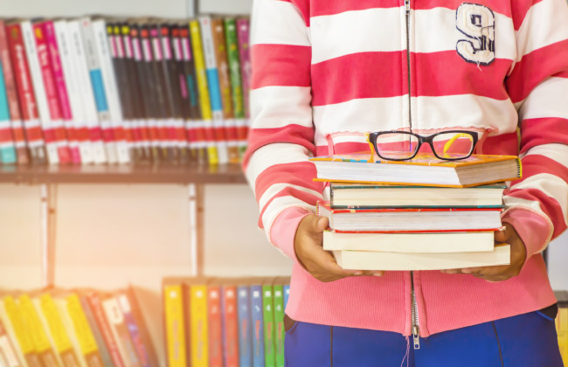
Estimate how far from the lens the yellow book near [204, 90] is.

162 cm

wondering how long the yellow book near [204, 90] is

26 cm

I'm trying to figure out if the green book near [235, 80] or the white book near [422, 260] is closer to the camera. Which?

the white book

Find the distance between the green book near [235, 80] and the yellow book near [204, 90].

6 cm

Tell me the actual length of the white book near [422, 260].

18 cm

How long is the red book near [25, 94], measured along its longest visible side?

26 cm

